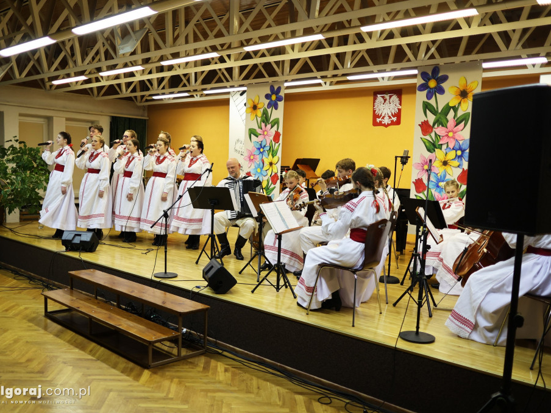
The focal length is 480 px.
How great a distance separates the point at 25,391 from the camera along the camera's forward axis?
10.5 ft

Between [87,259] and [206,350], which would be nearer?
[206,350]

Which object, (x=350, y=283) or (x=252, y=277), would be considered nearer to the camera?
(x=350, y=283)

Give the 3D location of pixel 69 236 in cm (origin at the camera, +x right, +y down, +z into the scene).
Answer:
(-266, 38, 612)

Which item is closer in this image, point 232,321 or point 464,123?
point 232,321

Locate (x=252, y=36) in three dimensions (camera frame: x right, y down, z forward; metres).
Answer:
(-0.31, -2.23, 6.28)

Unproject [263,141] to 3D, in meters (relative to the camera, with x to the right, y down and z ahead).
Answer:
(-0.26, -1.33, 9.81)

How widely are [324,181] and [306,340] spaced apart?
7.56 ft

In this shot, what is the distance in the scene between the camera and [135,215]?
23.4ft

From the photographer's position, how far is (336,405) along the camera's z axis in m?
3.30

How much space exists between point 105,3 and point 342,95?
497 cm

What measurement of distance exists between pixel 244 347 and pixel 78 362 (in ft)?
4.39

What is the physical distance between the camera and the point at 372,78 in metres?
9.55

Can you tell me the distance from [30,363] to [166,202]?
3.53 meters

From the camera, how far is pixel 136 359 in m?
3.87

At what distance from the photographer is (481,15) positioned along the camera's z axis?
568cm

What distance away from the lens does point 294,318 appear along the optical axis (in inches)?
147

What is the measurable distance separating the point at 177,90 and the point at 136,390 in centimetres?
846

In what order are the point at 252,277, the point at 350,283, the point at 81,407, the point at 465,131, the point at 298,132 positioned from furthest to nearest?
the point at 298,132 → the point at 465,131 → the point at 252,277 → the point at 350,283 → the point at 81,407

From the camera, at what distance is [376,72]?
29.2 feet

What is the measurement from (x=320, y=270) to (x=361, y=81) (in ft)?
22.1

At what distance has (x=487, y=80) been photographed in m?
8.62

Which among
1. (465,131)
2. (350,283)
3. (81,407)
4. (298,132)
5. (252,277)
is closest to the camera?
(81,407)
